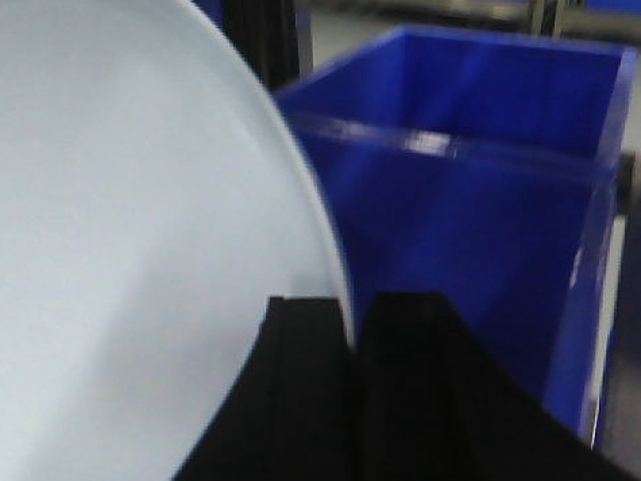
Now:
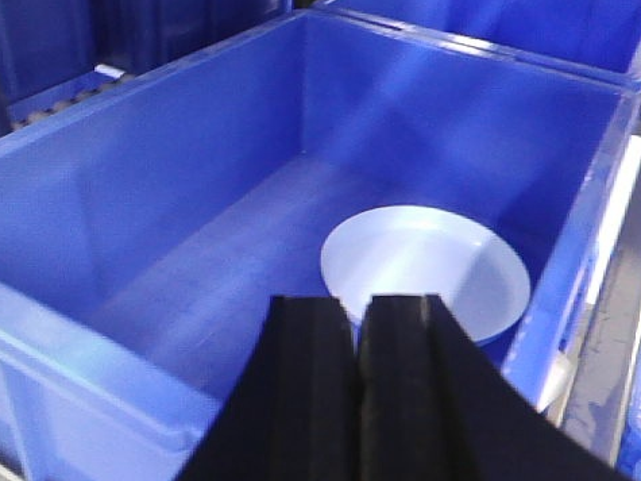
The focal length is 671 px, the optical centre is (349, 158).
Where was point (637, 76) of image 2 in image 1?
[607, 162]
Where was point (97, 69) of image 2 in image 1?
hidden
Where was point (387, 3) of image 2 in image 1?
[333, 102]
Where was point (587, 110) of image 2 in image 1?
[559, 203]
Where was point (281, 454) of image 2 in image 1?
on the gripper
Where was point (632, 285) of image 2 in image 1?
[638, 403]
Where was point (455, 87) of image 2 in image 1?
[411, 188]
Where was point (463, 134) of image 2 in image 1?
[426, 240]
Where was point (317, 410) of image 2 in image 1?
on the gripper
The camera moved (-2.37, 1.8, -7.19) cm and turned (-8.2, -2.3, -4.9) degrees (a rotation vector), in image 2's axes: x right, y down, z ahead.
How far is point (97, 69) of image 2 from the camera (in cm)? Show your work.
Match in image 1: hidden, so can't triangulate
Estimated depth: about 86.4 cm
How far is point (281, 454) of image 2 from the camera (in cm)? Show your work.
Match in image 1: it moves with the camera, so can't triangulate
Estimated depth: about 7.7 cm
